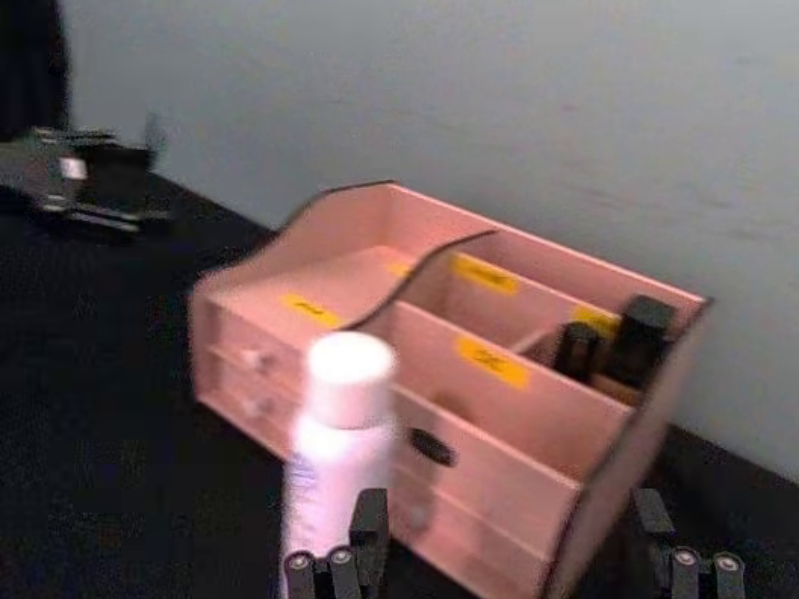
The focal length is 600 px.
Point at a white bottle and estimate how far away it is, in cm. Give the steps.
Position in the image: (344, 428)
Edges: (286, 467), (388, 486)
Apparent span = √((388 - 286)² + (486 - 467)²) = 104 px
Actual span ≈ 4.3 cm
Distance from the camera = focal length · actual span / apparent span = 600 · 4.3 / 104 = 24.8 cm
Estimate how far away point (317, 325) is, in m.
0.374
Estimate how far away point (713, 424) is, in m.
0.494
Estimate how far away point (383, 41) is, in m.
0.562
